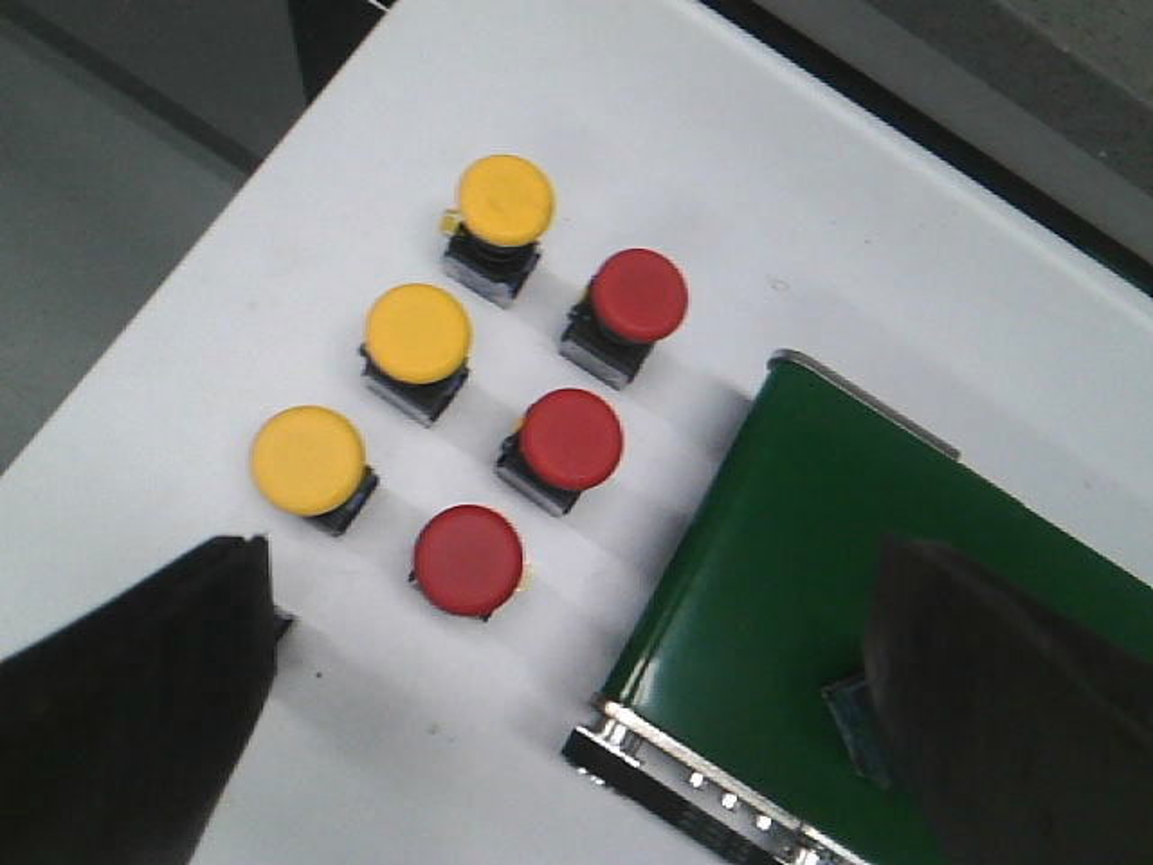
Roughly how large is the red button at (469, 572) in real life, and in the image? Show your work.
Actual size ~ 3.7 cm
Opposite edges: (469, 505), (469, 615)
Apparent size = 615 - 505 = 110 px
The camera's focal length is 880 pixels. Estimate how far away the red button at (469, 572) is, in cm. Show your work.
Depth = focal length * actual size / apparent size = 880 * 3.7 / 110 = 29.6 cm
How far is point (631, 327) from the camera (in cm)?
33.5
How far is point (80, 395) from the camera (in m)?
0.362
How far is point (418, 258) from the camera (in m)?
0.405
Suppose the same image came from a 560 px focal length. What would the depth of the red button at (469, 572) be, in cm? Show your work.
Depth = focal length * actual size / apparent size = 560 * 3.7 / 110 = 18.8 cm
